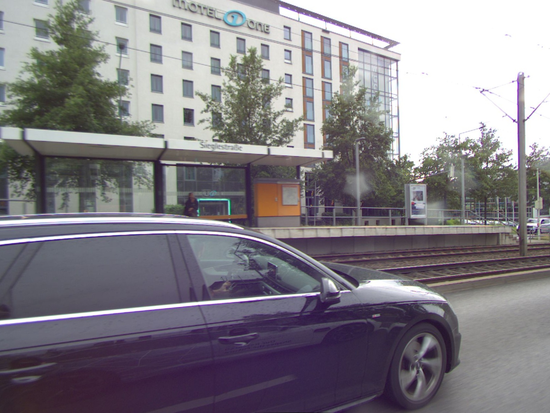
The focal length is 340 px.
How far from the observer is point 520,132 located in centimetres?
1369

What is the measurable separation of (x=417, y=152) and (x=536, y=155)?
851 inches

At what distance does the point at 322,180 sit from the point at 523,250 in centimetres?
1632

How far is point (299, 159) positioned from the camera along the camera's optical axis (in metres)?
14.5

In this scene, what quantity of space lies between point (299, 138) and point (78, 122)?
970 inches

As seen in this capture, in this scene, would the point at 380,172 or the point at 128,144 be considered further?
the point at 380,172

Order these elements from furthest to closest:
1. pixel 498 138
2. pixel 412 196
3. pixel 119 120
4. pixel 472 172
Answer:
1. pixel 498 138
2. pixel 472 172
3. pixel 119 120
4. pixel 412 196

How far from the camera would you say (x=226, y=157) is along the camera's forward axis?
44.5 feet

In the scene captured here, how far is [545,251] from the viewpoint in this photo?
46.7 ft

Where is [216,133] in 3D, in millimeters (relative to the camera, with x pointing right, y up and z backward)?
(-5166, 6268, -30780)

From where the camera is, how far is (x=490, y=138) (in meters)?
39.3

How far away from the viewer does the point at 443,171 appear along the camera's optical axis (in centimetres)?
3378

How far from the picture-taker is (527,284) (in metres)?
6.71

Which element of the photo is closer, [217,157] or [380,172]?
[217,157]

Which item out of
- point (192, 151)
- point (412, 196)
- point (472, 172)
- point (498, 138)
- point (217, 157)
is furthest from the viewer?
point (498, 138)

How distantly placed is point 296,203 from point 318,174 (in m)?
14.3

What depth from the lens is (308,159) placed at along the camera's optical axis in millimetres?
14756

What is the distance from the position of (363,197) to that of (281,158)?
24646 millimetres

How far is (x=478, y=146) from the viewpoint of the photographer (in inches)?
1522

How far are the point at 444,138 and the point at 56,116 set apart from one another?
35360mm

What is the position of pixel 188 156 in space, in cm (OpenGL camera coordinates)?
(-318, 179, -1289)

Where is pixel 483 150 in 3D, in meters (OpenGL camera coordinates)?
(24.21, 6.18, -37.71)

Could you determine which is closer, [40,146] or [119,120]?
[40,146]
